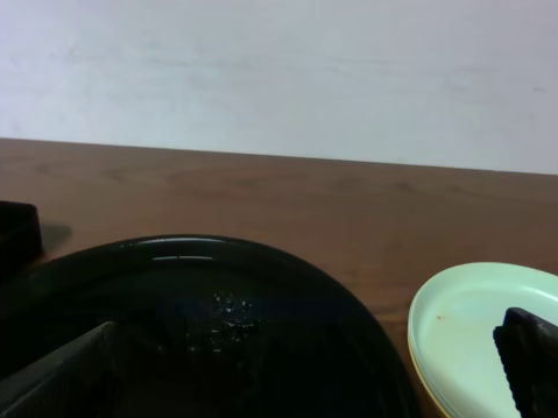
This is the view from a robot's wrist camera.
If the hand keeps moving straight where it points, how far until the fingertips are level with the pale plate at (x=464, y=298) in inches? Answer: Around 7.7 inches to go.
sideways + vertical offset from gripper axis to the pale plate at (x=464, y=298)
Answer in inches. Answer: Shift 5.5 inches to the right and 5.4 inches down.
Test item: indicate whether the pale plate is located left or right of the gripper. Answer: I'd say right.
